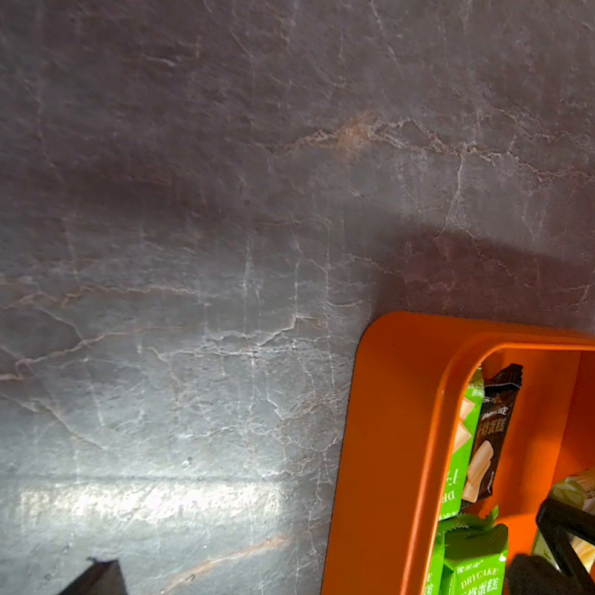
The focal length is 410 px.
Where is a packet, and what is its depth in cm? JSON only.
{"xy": [501, 389], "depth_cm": 21.0}
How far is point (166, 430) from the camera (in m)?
0.153
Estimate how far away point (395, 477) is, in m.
0.161
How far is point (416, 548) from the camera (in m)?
0.152
